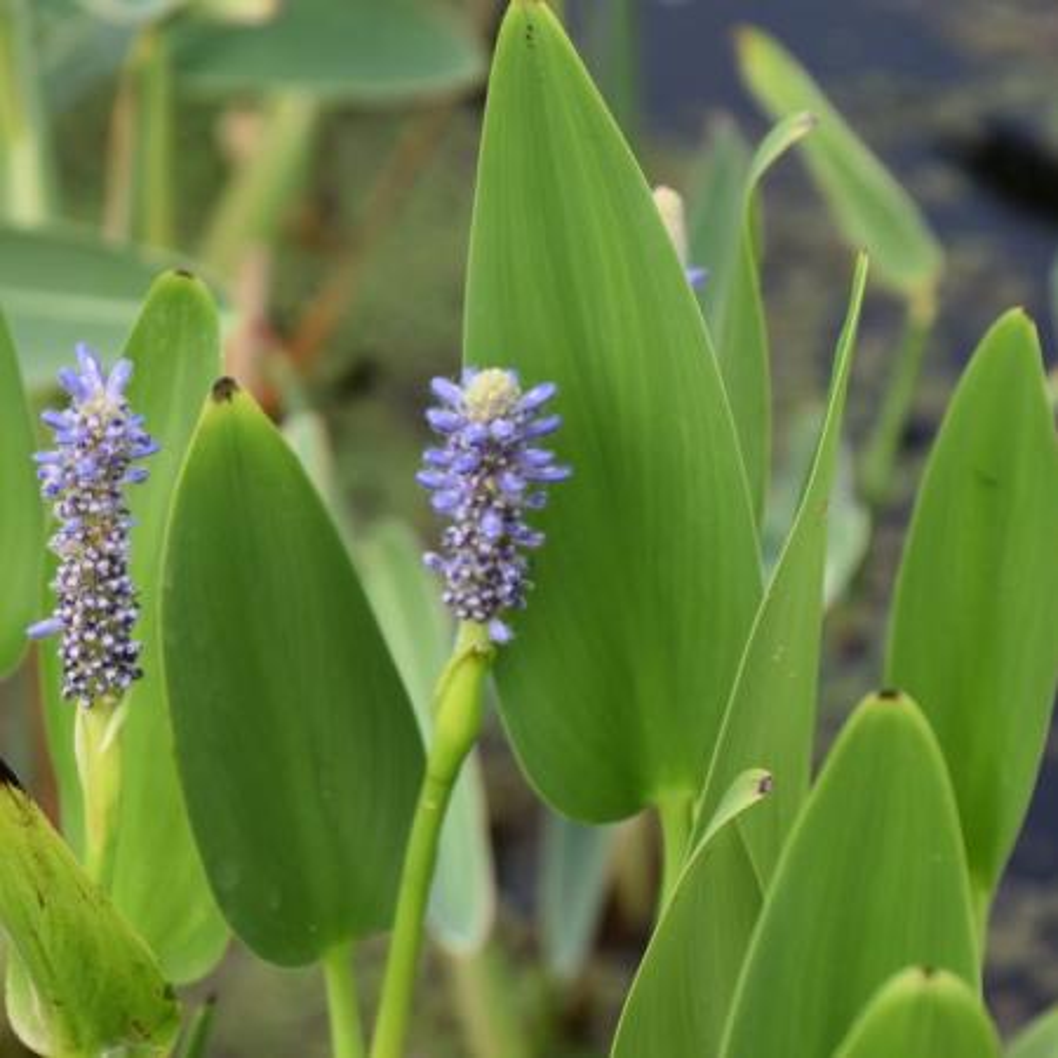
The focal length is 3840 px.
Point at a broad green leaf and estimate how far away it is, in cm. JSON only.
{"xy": [149, 739], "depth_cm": 85.8}
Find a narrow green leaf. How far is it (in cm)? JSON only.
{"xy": [788, 643], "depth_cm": 79.2}
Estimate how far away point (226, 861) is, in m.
0.840
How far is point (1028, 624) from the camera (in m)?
0.861
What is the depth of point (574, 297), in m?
0.819
